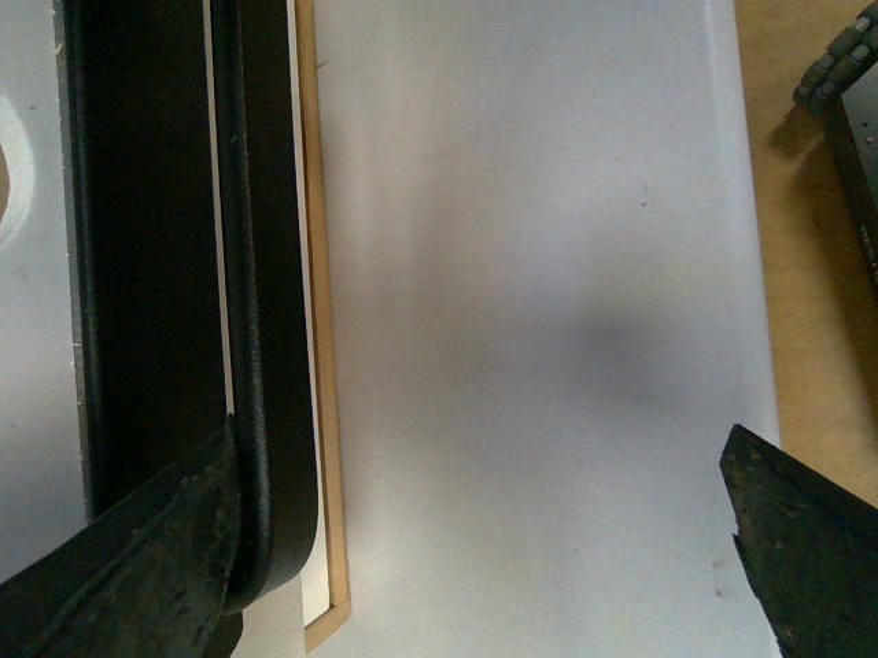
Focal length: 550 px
What's the left-right and up-down distance between where the gripper is pointing and the drawer at <28, 411>?
Left 8.2cm / up 0.9cm.

Camera-to-drawer at <28, 411> range?
9.7cm.

